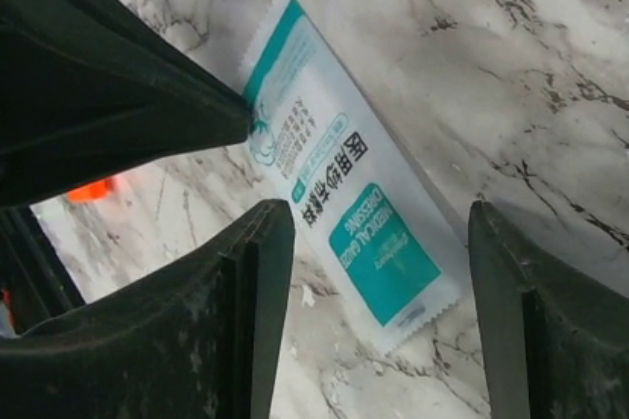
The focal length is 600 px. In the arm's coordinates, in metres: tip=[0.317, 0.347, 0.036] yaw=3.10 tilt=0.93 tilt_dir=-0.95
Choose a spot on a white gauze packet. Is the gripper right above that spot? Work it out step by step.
White gauze packet: at (388, 248)
Spot straight below the gripper: (426, 198)
Error right in the picture ≈ -0.015 m
Error up in the picture ≈ -0.018 m
Picture right, in the arm's axes = (cos(yaw), sin(yaw)) = (cos(3.10), sin(3.10)) = (-0.999, 0.042)
Picture up, in the arm's axes = (-sin(yaw), cos(yaw)) = (-0.042, -0.999)
Move = error right × picture right + error up × picture up = -0.015 × (-0.999, 0.042) + (-0.018) × (-0.042, -0.999) = (0.016, 0.017) m
Goal = tip + move = (0.317, 0.347) + (0.016, 0.017) = (0.333, 0.364) m
Distance to move = √(0.016² + 0.017²) = 0.023 m
Lined up (within 0.02 m)? 0.023 ≥ 0.02, so no
